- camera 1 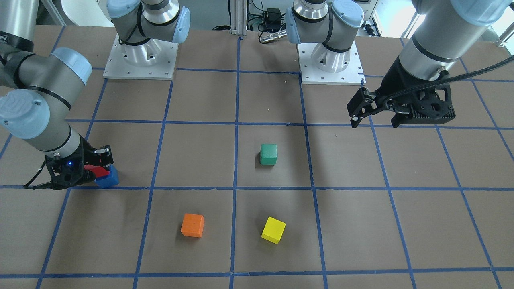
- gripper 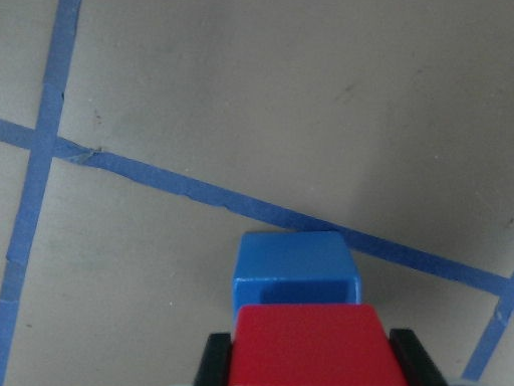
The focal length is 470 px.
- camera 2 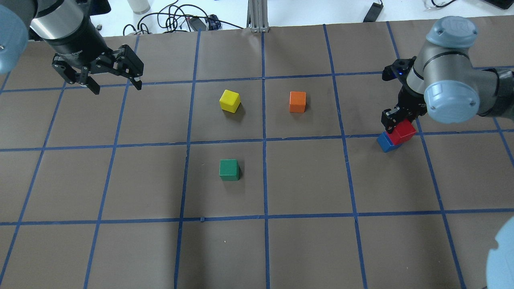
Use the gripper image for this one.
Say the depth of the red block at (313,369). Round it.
Around 14 cm.
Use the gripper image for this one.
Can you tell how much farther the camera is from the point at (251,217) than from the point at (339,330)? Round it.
Around 7 cm.
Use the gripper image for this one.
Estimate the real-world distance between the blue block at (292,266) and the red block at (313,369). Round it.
Around 5 cm.
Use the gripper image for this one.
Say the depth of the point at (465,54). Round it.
Around 20 cm.
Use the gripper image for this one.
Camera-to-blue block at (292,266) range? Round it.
Around 19 cm.
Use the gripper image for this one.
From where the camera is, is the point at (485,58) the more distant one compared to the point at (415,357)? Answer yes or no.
Yes.
